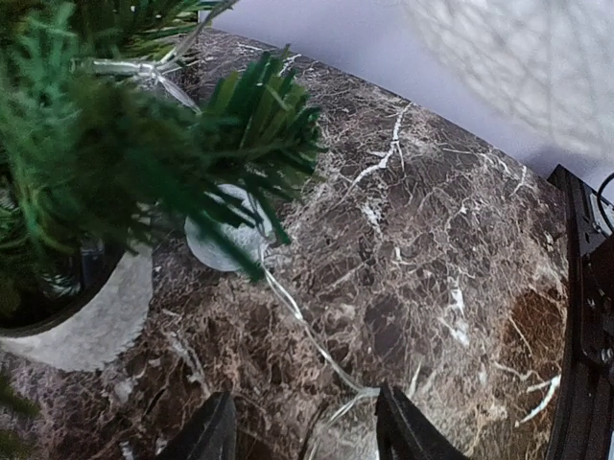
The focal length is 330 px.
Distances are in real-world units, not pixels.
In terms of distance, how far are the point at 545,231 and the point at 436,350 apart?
0.202 metres

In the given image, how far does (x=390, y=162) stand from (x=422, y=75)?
23.2 centimetres

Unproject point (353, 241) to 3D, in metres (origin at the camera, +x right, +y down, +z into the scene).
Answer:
(0.038, 0.007, 0.229)

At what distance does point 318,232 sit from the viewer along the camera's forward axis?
0.751 ft

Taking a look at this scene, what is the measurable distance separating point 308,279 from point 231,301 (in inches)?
1.95

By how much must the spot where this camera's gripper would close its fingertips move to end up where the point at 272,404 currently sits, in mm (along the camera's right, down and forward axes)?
(-16, 35, 61)

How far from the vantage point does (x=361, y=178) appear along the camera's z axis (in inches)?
10.69

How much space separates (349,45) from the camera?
0.455 meters

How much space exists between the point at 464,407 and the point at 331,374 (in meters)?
0.087

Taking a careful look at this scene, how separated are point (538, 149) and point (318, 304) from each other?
420mm

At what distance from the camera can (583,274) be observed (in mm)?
232

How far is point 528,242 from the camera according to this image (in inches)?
10.10

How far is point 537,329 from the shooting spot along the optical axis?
199mm

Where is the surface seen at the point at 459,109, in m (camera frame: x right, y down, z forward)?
(0.237, -0.180, 0.425)

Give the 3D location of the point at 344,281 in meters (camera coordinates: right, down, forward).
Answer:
(0.029, 0.032, 0.207)

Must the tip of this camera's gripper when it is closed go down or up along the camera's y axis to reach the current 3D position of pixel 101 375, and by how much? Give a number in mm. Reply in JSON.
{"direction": "down", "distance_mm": 24}

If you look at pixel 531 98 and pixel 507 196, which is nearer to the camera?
pixel 507 196

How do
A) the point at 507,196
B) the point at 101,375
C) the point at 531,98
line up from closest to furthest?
1. the point at 101,375
2. the point at 507,196
3. the point at 531,98

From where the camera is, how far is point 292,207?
9.45 inches

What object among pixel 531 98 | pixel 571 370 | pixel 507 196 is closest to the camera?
pixel 571 370

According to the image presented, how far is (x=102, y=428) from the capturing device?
0.128 m

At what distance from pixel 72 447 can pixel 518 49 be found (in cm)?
57.2

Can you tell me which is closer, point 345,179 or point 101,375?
point 101,375

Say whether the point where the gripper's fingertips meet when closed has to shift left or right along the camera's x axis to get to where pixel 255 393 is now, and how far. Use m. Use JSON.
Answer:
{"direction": "left", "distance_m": 0.025}

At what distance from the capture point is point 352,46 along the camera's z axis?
17.88 inches

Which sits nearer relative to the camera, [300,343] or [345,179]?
[300,343]

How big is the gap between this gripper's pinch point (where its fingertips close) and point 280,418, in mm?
71
